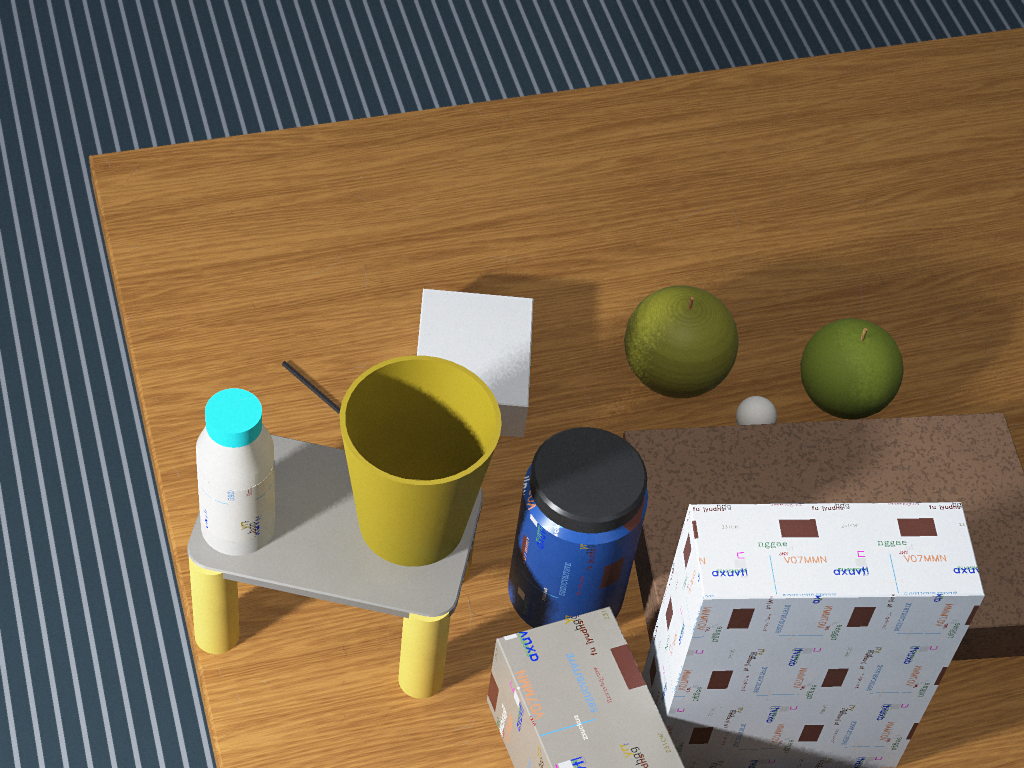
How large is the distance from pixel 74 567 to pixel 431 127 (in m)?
0.827

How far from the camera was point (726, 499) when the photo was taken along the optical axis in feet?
4.094

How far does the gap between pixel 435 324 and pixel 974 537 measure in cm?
37.4

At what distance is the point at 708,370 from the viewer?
4.269 feet

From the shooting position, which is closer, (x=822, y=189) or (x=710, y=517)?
(x=710, y=517)

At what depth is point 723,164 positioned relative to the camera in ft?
4.873

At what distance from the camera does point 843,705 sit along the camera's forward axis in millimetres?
1120

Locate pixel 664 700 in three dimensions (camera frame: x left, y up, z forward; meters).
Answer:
(-0.086, -0.179, 1.124)

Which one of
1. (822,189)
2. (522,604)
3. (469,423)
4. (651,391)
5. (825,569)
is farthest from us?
(822,189)

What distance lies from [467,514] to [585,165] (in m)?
0.433

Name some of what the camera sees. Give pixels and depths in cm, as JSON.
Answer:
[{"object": "ball", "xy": [756, 411], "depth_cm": 131.1}, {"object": "jar", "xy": [577, 526], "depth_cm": 112.5}]

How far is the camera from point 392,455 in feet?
3.783

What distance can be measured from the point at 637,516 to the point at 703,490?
4.59 inches

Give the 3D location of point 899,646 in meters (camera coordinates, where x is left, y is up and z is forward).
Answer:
(-0.208, -0.141, 1.071)

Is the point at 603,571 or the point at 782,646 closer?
the point at 782,646

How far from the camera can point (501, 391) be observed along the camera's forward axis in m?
1.292

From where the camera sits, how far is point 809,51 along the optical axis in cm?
269.1

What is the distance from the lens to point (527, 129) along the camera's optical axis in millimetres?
1490
